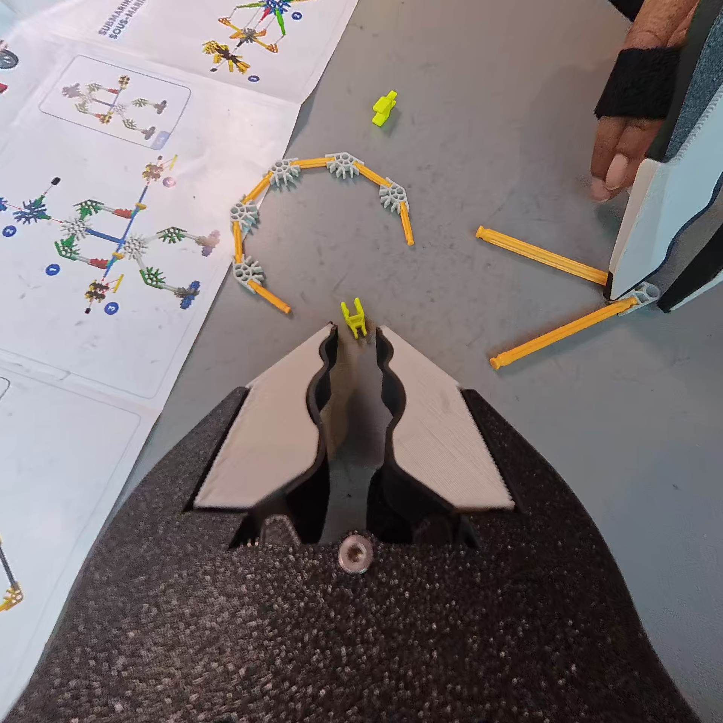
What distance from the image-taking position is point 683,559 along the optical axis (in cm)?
14.0

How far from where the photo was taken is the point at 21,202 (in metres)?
0.162

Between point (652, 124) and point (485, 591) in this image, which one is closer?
point (485, 591)

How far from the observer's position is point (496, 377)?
0.155 metres

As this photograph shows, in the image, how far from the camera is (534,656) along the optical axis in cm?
4.1

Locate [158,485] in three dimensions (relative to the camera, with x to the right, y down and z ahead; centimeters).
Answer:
(-4.5, 2.7, 6.7)

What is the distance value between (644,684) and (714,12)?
17.4 cm

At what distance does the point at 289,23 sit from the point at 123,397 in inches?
9.98

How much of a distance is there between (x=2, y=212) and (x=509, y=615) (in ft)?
0.878

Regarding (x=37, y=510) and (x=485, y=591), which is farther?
(x=37, y=510)

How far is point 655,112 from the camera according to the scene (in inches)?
4.95

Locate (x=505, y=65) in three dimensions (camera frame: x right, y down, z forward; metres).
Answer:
(0.094, -0.195, 0.199)

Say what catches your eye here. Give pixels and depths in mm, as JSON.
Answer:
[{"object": "grey tabletop", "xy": [576, 422], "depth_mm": 152}, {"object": "small yellow-green clip", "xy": [354, 318], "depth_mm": 153}, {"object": "printed instruction sheet", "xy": [97, 195], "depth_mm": 166}]

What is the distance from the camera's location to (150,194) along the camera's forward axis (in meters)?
0.168

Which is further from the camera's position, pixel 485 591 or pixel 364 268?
pixel 364 268

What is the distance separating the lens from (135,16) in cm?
19.2

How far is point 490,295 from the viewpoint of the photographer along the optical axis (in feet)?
0.540

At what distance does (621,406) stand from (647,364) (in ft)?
0.094
